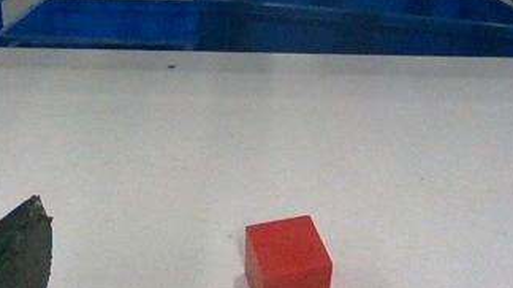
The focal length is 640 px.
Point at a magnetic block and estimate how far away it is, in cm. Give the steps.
Location: (290, 269)
Edges: (247, 276), (331, 260)
Size in the image = √((331 − 247)² + (276 − 260)²) = 86 px
Actual size ≈ 4.4 cm
Depth = focal length × actual size / size in the image = 640 × 4.4 / 86 = 32.7 cm
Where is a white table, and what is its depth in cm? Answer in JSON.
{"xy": [497, 147], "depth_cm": 44.5}
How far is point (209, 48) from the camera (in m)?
0.837
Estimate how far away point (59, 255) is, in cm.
34.8
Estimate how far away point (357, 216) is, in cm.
38.1
